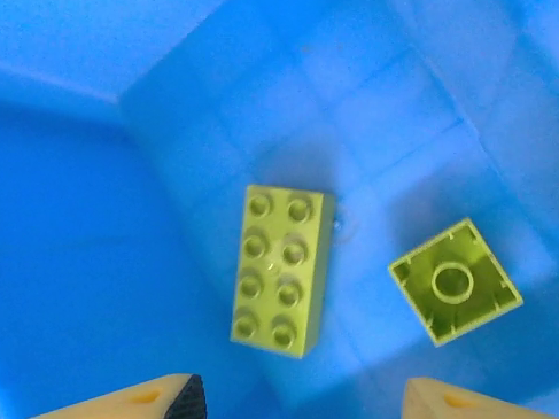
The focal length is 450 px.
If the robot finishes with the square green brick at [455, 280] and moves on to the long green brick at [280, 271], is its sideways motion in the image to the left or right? Left
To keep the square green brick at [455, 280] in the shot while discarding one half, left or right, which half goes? Left
